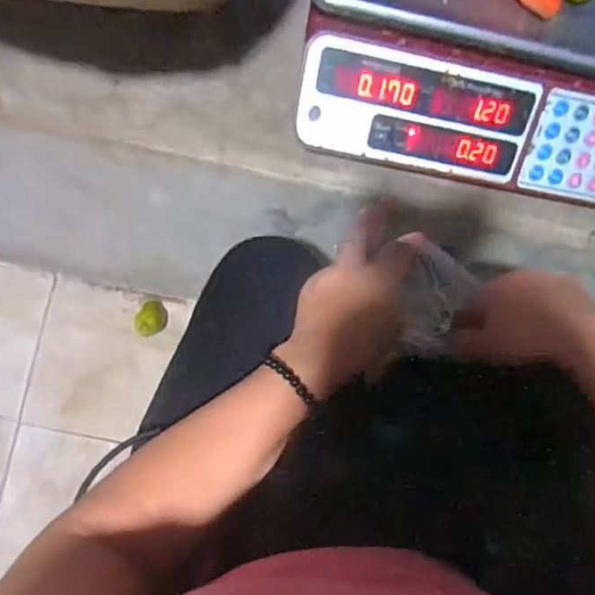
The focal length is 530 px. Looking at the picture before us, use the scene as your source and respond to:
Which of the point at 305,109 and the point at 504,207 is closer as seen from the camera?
the point at 305,109

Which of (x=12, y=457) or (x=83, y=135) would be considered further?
(x=12, y=457)

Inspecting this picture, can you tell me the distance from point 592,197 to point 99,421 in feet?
2.582

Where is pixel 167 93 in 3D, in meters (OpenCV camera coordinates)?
(-0.124, -0.187, 0.552)

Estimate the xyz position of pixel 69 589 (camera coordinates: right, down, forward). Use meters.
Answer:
(-0.122, 0.157, 0.264)

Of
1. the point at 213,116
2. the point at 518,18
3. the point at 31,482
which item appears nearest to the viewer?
the point at 518,18

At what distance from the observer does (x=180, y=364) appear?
478 mm

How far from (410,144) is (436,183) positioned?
2.27 inches

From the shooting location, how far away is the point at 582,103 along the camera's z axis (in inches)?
19.65

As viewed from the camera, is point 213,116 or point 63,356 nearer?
point 213,116

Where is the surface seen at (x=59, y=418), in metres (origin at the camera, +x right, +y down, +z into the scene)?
(-0.406, 0.212, 0.893)

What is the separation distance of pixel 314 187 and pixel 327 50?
113mm

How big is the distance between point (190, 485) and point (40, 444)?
667 mm

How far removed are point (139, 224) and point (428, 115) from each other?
0.378m

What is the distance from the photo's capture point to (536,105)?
50.0 cm

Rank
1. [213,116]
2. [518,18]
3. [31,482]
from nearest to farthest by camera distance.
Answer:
[518,18], [213,116], [31,482]

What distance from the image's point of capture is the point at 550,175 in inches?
20.52

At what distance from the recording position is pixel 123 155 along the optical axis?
1.762 feet

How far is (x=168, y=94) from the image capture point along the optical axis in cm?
55.1

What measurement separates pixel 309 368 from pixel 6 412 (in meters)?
0.737

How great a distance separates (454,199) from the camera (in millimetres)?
558

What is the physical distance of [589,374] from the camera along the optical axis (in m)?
0.354

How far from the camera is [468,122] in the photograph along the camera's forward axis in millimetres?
508
